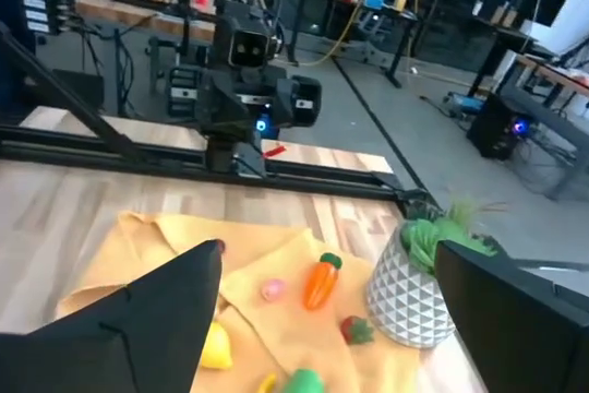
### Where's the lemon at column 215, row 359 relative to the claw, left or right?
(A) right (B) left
(B) left

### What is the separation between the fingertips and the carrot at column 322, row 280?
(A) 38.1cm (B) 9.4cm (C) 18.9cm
(A) 38.1cm

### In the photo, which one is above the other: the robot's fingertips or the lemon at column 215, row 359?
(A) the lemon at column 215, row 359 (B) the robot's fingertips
(B) the robot's fingertips

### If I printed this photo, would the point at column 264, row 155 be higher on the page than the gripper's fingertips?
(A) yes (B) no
(A) yes

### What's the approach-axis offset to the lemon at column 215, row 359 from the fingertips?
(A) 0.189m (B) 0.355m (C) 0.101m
(A) 0.189m

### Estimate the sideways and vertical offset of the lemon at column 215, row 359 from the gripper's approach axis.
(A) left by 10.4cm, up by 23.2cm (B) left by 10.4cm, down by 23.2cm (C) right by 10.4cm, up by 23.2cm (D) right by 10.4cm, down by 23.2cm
(B) left by 10.4cm, down by 23.2cm

